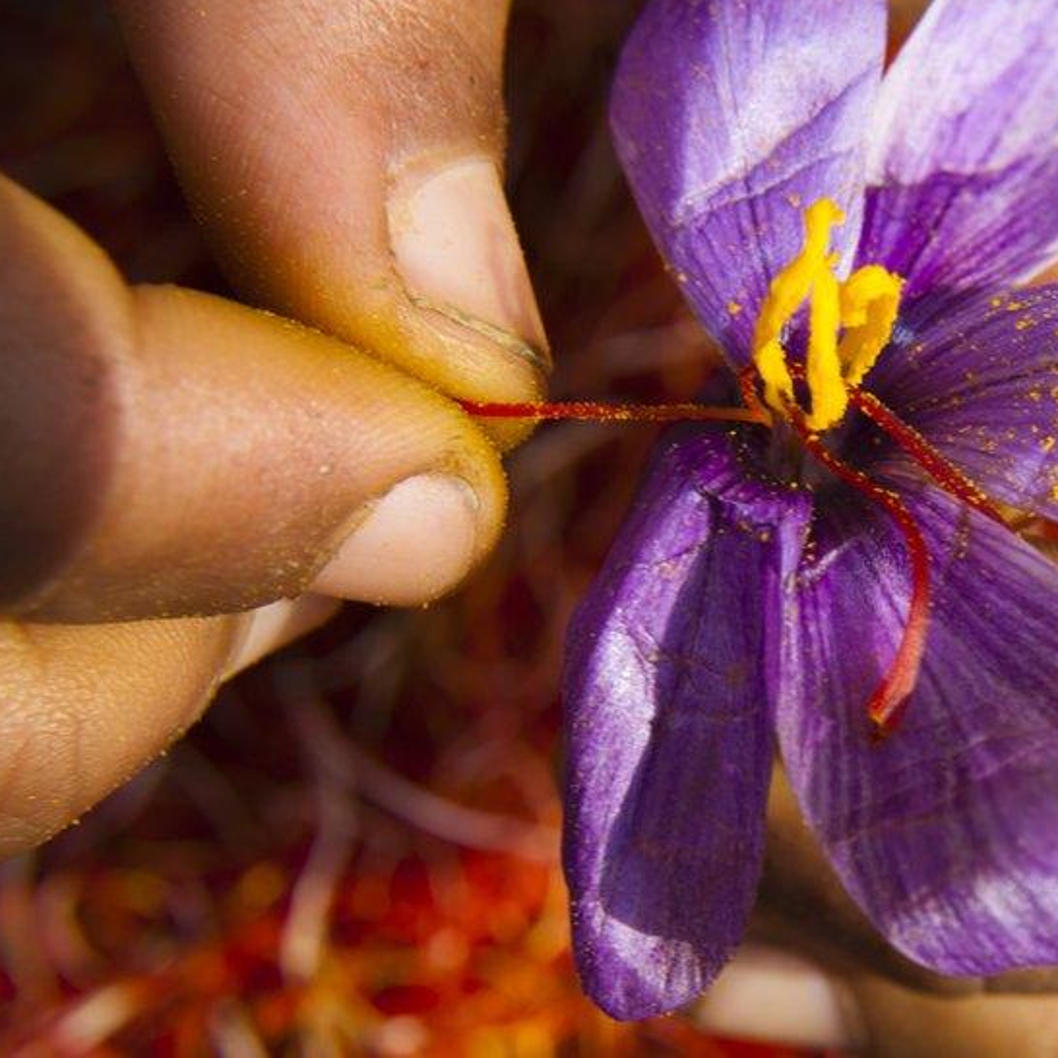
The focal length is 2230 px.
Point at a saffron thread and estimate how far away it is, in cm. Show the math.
Location: (919, 588)
Edges: (799, 409), (900, 719)
Apparent span = √((900 − 799)² + (719 − 409)²) = 326 px
Real span ≈ 1.8 cm
Distance = focal length × real span ÷ apparent span = 2230 × 1.8 ÷ 326 = 12.3 cm
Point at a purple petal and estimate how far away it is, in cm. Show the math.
Location: (671, 725)
Edges: (636, 1016), (712, 429)
Apparent span = √((712 − 636)² + (1016 − 429)²) = 592 px
Real span ≈ 3.3 cm
Distance = focal length × real span ÷ apparent span = 2230 × 3.3 ÷ 592 = 12.4 cm
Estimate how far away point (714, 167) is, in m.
0.131
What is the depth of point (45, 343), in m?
0.111
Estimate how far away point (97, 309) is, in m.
0.114
